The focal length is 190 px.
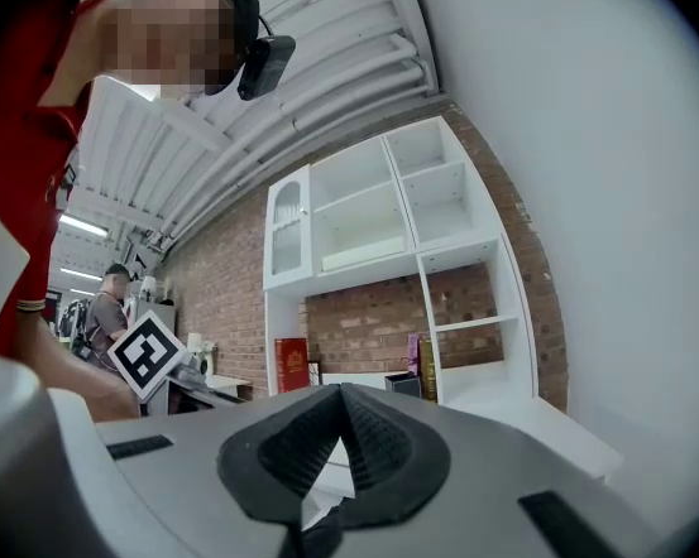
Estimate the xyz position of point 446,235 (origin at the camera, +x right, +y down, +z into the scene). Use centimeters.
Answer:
(45.8, -20.8, 84.6)

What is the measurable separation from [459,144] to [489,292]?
2.160 feet

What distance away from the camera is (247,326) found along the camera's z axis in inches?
54.24

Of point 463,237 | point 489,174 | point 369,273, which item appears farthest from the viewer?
point 489,174

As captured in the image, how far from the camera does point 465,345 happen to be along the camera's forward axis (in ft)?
2.507

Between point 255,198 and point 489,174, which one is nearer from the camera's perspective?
point 489,174

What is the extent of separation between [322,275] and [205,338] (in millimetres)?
1728

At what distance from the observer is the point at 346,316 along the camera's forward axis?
1.032 meters

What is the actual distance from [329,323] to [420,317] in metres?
0.497

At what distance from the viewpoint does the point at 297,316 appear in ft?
3.524

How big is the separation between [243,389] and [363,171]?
1766 mm

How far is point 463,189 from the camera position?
775 mm

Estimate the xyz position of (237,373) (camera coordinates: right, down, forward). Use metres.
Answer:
(-0.918, 0.766, 1.313)

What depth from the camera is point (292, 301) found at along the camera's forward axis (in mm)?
1062

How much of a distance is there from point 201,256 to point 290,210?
1923 millimetres

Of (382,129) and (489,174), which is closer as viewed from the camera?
(489,174)

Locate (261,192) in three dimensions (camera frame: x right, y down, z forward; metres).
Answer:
(-0.892, -0.896, 1.762)

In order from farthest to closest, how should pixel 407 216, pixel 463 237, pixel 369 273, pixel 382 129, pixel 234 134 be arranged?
1. pixel 234 134
2. pixel 382 129
3. pixel 369 273
4. pixel 407 216
5. pixel 463 237

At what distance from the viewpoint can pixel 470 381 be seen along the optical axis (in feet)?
2.109

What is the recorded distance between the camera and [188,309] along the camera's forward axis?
6.339ft

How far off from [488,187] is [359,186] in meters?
0.740

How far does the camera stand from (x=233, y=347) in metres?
1.401

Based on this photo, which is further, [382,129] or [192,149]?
[192,149]
